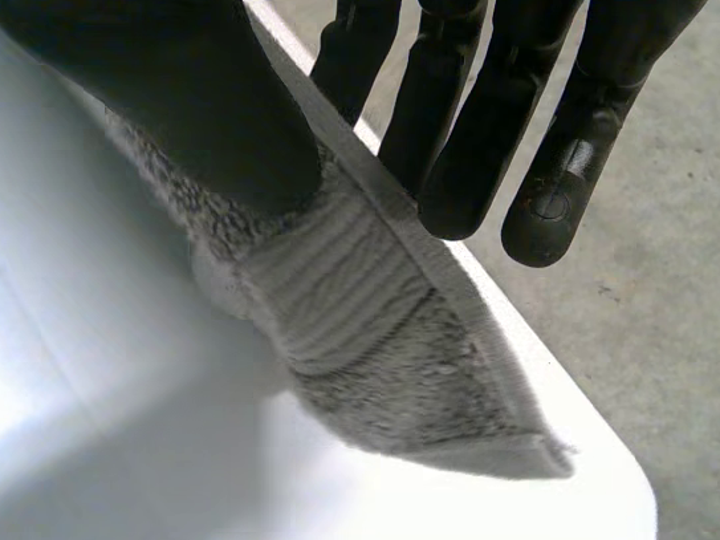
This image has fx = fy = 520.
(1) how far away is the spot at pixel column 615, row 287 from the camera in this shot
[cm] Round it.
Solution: Roughly 63 cm.
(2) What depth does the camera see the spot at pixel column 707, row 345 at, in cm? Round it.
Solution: Roughly 60 cm from the viewpoint.
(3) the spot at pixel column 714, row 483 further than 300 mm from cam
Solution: Yes.
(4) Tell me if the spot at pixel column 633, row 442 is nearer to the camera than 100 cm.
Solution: Yes.
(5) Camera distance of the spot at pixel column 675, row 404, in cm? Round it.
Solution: I'd say 63 cm.
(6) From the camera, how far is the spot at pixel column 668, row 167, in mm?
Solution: I'd say 576 mm.
